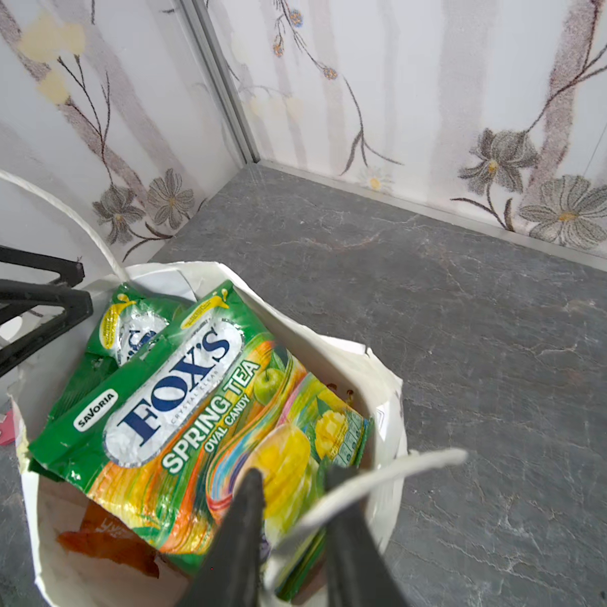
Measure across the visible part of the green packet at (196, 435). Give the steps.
Actual span ≈ 12.8 cm
Edge pixels: (125, 364), (289, 529)
Apparent span = √((289 - 125)² + (529 - 364)²) = 233 px
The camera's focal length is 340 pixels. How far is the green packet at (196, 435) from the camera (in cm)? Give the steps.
Distance = focal length · actual span / apparent span = 340 · 12.8 / 233 = 18.7 cm
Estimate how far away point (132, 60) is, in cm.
55.6
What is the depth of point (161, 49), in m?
0.581
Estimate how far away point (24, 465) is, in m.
0.179
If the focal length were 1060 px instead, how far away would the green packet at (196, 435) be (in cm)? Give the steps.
Distance = focal length · actual span / apparent span = 1060 · 12.8 / 233 = 58.2 cm
